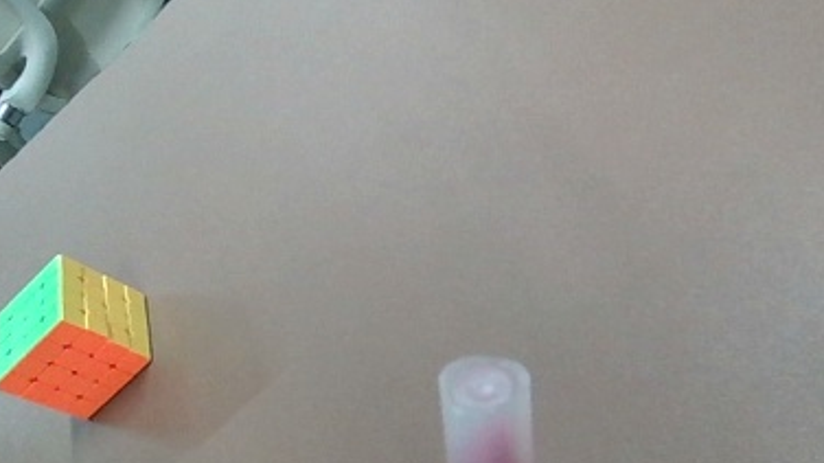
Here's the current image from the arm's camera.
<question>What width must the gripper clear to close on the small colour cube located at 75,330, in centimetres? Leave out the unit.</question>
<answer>8.4</answer>
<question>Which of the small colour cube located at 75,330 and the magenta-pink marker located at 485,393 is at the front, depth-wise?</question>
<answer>magenta-pink marker</answer>
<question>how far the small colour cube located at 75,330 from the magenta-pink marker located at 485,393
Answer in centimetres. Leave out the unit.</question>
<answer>40.5</answer>
